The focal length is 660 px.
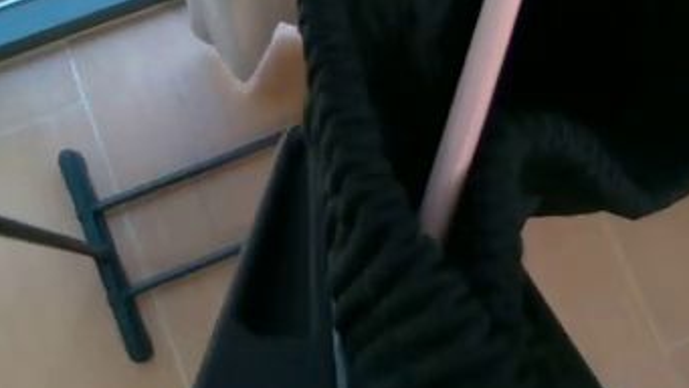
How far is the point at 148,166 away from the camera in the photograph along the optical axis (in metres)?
1.178

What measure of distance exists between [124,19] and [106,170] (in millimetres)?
294

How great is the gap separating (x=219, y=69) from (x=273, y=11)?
20.3 cm

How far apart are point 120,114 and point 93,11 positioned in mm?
189

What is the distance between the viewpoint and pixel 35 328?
111.2cm

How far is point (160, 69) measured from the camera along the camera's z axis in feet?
3.970

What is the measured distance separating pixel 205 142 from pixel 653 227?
0.855 metres

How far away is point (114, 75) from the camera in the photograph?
1.200m

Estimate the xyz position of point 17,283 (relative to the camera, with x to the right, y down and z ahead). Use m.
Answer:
(-0.569, 0.156, 1.123)

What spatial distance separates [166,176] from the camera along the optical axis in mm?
1170

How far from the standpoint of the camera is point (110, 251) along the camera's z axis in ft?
3.680

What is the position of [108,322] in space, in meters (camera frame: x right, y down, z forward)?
(-0.408, 0.220, 1.126)

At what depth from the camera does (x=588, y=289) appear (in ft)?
4.060

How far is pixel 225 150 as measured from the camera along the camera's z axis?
119.5 cm

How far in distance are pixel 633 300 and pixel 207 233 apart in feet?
2.588

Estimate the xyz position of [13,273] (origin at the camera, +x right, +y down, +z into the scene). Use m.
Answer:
(-0.578, 0.139, 1.125)

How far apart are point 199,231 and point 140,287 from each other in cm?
13.9

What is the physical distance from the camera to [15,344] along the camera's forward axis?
1104 millimetres
